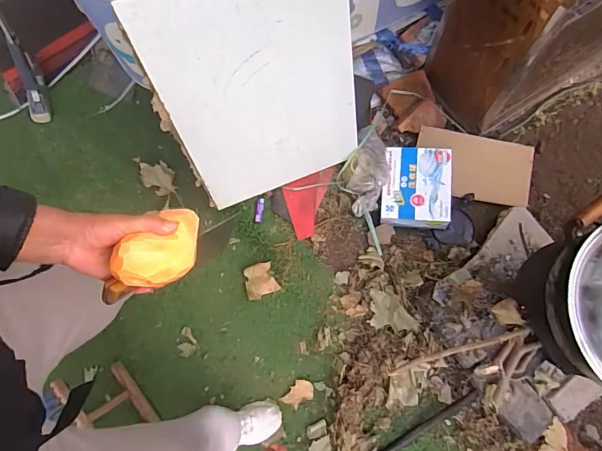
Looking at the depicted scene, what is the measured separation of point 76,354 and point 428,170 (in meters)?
1.182

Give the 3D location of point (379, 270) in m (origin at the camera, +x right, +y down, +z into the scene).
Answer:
(0.236, 0.136, 1.201)

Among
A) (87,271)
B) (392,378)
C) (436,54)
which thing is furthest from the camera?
(436,54)

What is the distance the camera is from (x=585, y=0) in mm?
735

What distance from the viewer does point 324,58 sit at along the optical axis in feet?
3.172

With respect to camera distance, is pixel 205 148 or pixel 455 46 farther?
pixel 455 46

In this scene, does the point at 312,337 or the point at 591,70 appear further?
the point at 591,70

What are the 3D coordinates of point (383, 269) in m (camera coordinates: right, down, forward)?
(0.250, 0.134, 1.202)

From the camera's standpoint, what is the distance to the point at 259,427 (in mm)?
1114

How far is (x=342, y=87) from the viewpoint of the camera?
41.54 inches

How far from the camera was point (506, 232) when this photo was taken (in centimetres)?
117.0

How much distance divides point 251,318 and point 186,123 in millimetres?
604

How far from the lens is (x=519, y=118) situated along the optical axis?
131.0 cm

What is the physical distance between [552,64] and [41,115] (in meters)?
1.693

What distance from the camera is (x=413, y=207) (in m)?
1.169

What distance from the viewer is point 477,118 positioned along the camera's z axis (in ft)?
4.220

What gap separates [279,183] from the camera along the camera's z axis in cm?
119.5

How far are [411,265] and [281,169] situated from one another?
1.602ft

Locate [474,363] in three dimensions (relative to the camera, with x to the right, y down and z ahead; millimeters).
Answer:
(486, 387, 1109)

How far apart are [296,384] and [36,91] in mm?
1250

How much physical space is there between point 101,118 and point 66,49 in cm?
29.3

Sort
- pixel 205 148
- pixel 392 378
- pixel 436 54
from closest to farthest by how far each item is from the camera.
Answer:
pixel 205 148 < pixel 392 378 < pixel 436 54

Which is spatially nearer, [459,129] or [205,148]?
[205,148]
